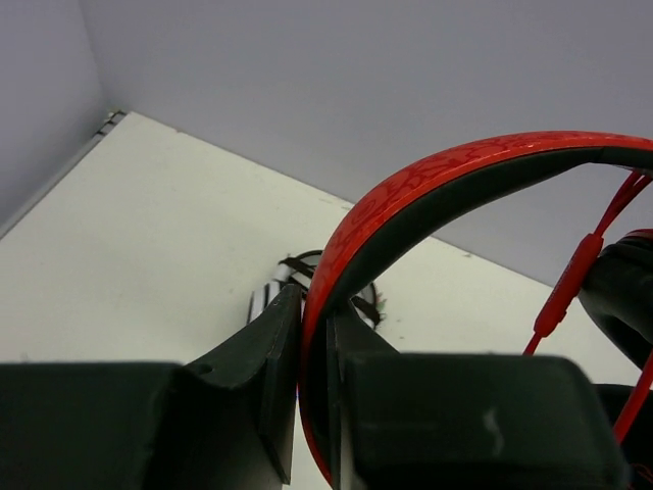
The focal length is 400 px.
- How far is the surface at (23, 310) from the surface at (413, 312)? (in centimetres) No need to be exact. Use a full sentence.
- The actual distance between the surface at (23, 310) and the surface at (413, 312) is close to 53 centimetres.
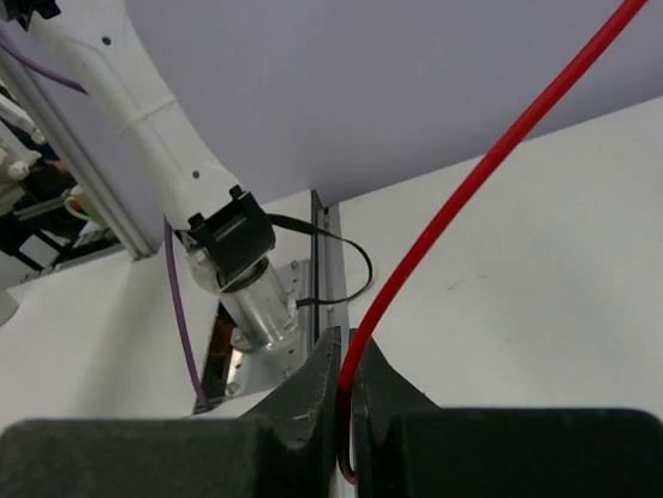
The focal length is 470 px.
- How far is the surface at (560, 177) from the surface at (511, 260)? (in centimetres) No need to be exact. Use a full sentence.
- The actual distance between the surface at (560, 177) and the surface at (511, 260) is close to 16 centimetres.
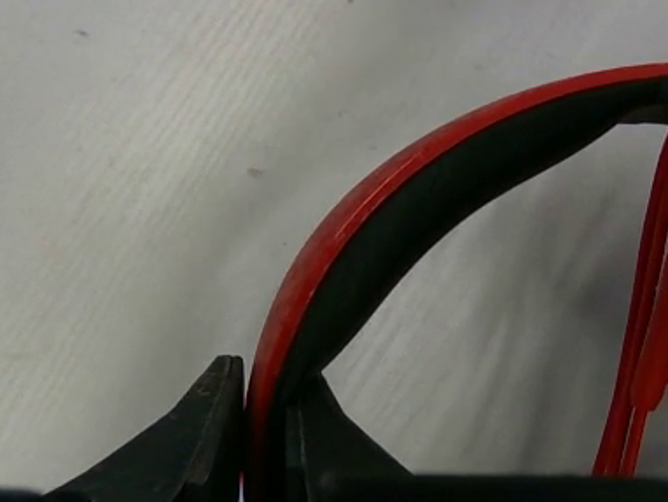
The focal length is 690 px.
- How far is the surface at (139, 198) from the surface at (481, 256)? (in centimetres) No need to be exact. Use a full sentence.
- The actual distance between the surface at (139, 198) and the surface at (481, 256) is close to 11 centimetres.
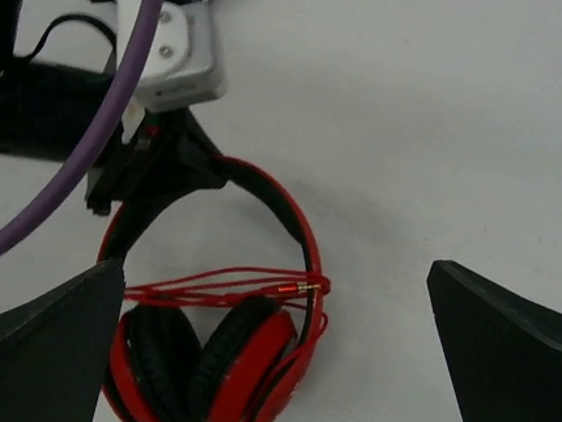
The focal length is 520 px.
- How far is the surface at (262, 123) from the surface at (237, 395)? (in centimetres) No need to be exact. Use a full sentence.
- The actual distance between the surface at (262, 123) and the surface at (237, 395) is close to 24 centimetres.
